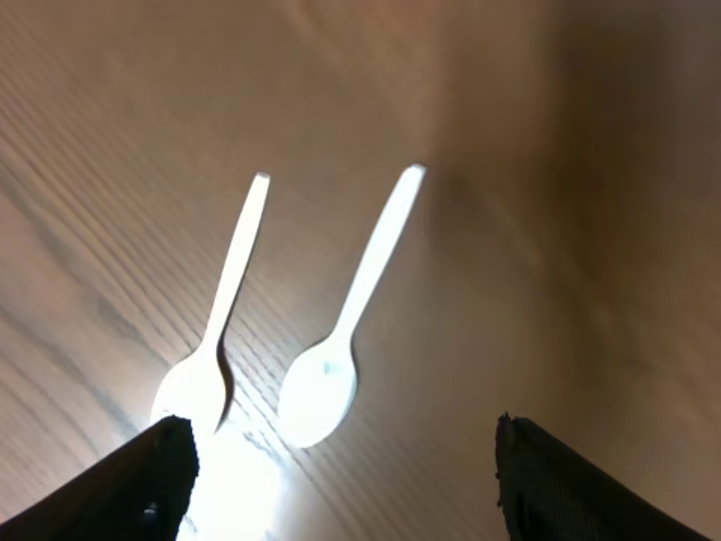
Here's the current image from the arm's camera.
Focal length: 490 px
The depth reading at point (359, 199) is 26.8 centimeters.
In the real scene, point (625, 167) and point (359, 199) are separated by 14.3 centimeters, point to point.
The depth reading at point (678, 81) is 26.3 centimeters.
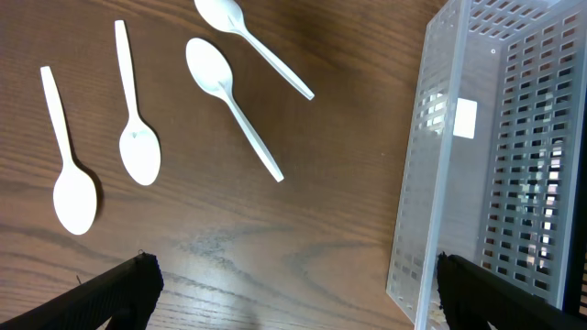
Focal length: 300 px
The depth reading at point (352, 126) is 33.1 centimeters.
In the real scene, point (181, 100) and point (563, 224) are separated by 37.6 centimeters, point to point.
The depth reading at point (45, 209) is 28.4 centimeters.
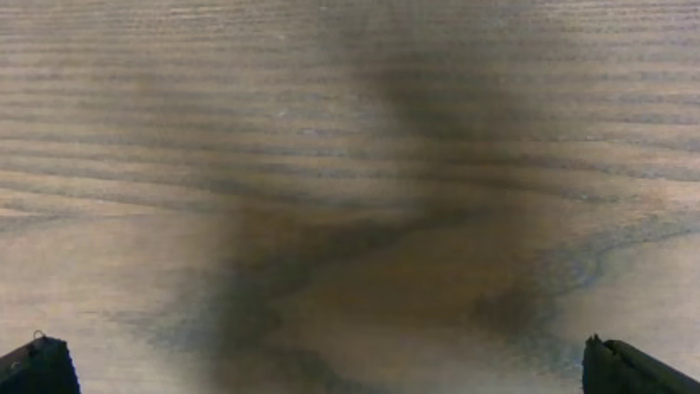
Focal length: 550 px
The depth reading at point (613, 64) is 18.4 centimeters.
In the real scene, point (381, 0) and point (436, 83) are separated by 3.9 centimeters, point to point.
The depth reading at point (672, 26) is 18.5 centimeters.
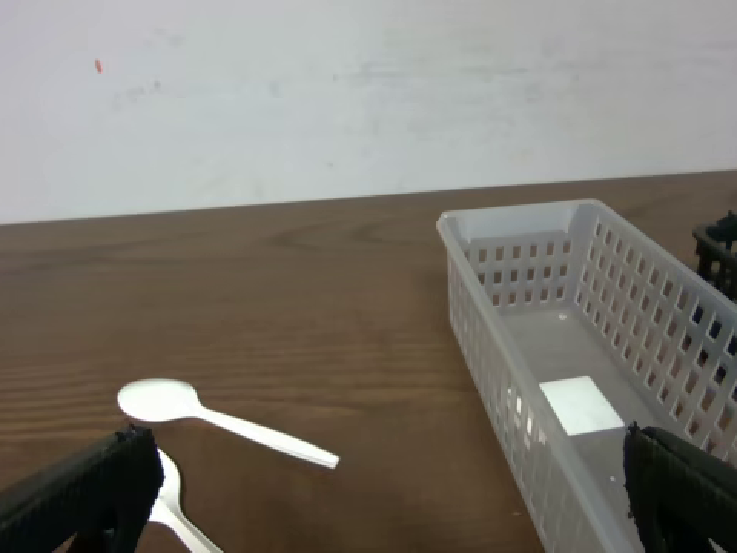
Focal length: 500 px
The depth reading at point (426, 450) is 29.2 centimeters.
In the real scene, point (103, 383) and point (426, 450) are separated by 23.0 centimeters, point to point.
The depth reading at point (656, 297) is 31.3 centimeters.
